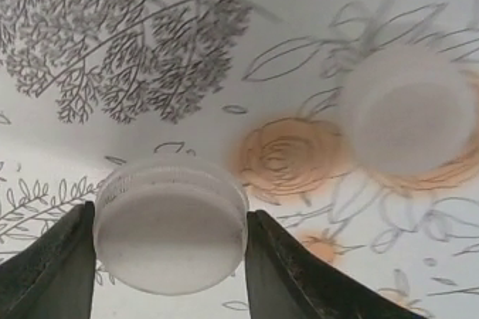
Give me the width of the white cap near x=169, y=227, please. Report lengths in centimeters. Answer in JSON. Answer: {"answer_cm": 3.7}
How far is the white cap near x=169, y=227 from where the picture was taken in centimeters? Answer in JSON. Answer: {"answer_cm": 13.6}
